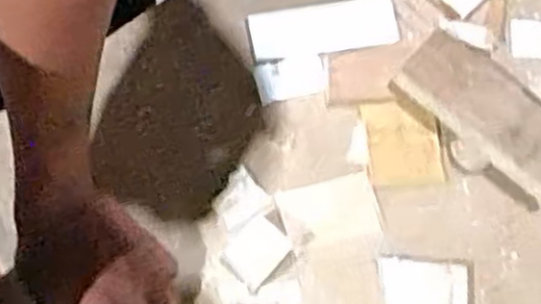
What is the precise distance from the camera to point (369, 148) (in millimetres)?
600

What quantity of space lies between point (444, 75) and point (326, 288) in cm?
19.0

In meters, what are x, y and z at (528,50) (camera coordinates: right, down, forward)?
(0.215, -0.084, 0.638)

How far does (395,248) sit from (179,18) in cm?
26.1

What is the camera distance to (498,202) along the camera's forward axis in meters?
0.598

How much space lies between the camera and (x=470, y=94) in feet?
1.940

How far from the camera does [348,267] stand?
0.571 meters

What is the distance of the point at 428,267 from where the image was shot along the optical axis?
1.877 ft

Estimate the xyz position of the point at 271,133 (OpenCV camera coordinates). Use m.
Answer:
(0.000, -0.015, 0.596)

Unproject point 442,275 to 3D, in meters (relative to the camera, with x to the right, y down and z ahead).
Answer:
(0.131, 0.095, 0.573)

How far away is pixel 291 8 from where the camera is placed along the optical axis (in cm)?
63.2

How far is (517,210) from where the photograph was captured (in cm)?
59.7

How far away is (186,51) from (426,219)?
0.784 ft

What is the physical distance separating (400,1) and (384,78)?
7.7 cm

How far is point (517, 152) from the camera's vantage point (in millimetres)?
579

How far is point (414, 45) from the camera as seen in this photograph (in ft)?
2.081

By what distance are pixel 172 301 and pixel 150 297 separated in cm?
2.0

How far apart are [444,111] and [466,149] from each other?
0.038m
